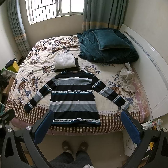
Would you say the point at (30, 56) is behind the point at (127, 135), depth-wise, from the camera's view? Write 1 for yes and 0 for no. 1
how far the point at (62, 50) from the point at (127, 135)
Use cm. That's roughly 180.0 cm.
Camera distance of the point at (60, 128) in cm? About 65.4 cm.
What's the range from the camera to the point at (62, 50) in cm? I'd estimate 131.8 cm.
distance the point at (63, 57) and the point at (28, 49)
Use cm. Roughly 184.2 cm in a straight line.
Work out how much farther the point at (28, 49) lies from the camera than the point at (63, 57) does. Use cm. I'd say 83.8 cm.
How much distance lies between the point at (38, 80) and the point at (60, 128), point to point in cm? Best guess: 67.2 cm.
